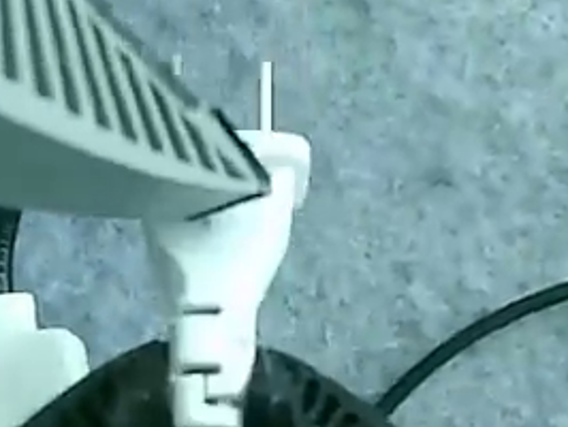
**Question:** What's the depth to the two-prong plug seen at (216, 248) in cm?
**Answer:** About 12 cm

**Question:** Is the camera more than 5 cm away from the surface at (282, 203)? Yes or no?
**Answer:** Yes

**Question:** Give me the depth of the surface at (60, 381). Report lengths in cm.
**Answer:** About 16 cm

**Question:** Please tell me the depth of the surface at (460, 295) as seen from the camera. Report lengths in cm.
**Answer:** About 18 cm

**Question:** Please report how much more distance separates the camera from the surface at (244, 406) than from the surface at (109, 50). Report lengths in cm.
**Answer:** About 2 cm

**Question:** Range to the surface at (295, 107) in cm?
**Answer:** About 19 cm

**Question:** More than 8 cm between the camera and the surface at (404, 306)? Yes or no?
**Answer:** Yes

